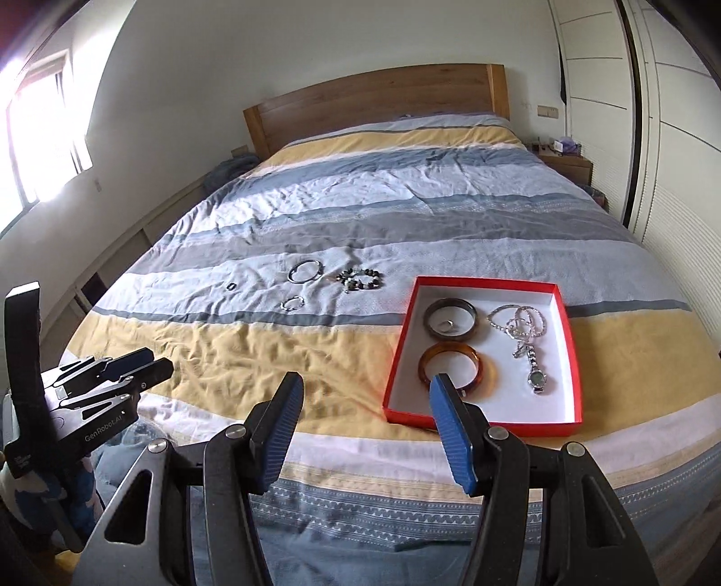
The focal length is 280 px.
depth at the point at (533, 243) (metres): 0.443
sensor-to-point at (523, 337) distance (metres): 0.318
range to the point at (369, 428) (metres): 0.274
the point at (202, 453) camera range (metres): 0.064
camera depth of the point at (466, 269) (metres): 0.428
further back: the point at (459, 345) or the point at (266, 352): point at (266, 352)
